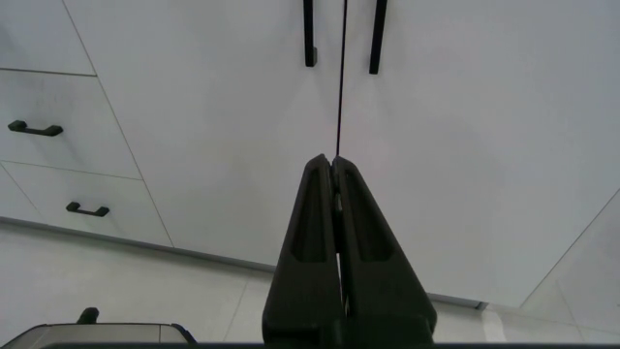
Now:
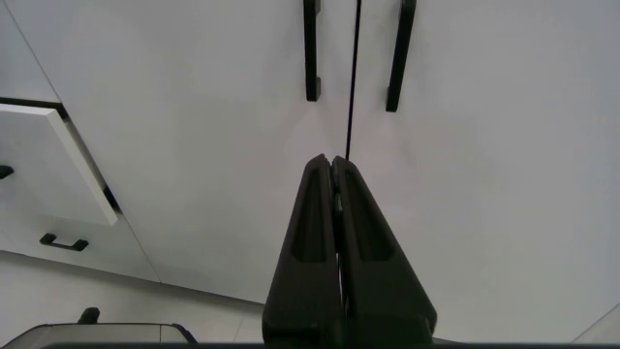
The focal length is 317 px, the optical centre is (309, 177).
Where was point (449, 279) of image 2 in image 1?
[428, 229]
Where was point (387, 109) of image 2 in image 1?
[371, 72]
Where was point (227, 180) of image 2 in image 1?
[238, 142]
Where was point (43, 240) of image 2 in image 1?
[68, 208]
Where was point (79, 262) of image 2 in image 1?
[98, 230]
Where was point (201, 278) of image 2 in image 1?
[210, 241]
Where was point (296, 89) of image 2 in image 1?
[298, 58]
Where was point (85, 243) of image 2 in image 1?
[106, 210]
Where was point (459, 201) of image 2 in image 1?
[431, 153]
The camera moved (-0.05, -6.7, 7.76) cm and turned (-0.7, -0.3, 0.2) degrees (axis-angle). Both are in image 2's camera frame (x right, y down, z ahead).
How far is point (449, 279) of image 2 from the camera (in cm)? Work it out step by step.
Match in image 1: (428, 229)
Lens distortion: small
With the camera's turn undone = (428, 229) rotated by (0.7, 0.3, -0.2) degrees = (430, 225)
Shift in y = 225 - 279 = -54 px
Pixels from centre = 225 - 177 = 48 px
Depth = (focal length · move down - pixels from centre · move ahead) / shift = (317 · (-6.7) - 48 · 7.76) / (-54) = (-2123.9 - 372.48) / (-54) = -2496.38 / (-54) = 46.2 cm
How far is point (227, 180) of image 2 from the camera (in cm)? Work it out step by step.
Match in image 1: (238, 142)
Lens distortion: small
With the camera's turn undone = (238, 142) rotated by (0.7, 0.3, -0.2) degrees = (240, 138)
Shift in y = 138 - 180 = -42 px
Pixels from centre = 138 - 177 = -39 px
Depth = (focal length · move down - pixels from centre · move ahead) / shift = (317 · (-6.7) - (-39) · 7.76) / (-42) = (-2123.9 - (-302.64)) / (-42) = -1821.26 / (-42) = 43.4 cm
